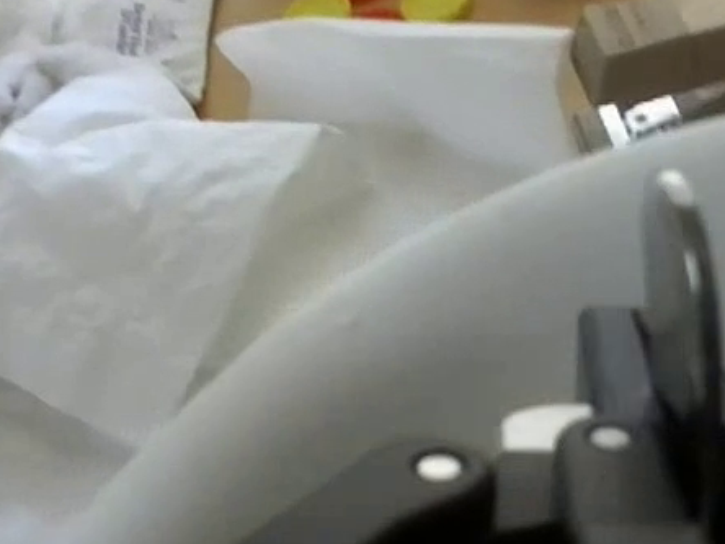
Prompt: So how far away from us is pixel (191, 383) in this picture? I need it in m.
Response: Somewhere near 0.412 metres.

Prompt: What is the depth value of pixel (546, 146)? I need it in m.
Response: I'd say 0.419 metres.

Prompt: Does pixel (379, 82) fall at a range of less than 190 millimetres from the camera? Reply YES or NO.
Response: NO

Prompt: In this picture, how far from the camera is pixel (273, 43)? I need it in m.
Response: Estimated at 0.489 metres.

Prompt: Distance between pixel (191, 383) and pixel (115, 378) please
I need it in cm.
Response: I get 2.7 centimetres.

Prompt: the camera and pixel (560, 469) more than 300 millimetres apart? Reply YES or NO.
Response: NO

